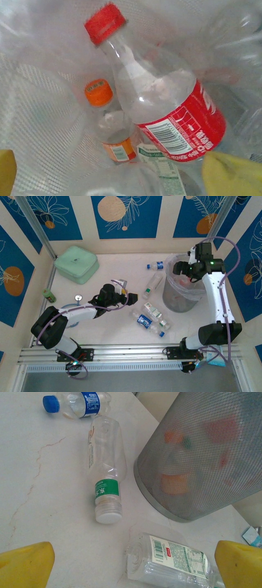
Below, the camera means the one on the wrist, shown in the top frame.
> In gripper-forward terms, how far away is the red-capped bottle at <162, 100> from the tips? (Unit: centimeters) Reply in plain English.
5.7cm along the approach axis.
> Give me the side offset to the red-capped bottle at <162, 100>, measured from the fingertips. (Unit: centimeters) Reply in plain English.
Close to 3.6cm to the right.
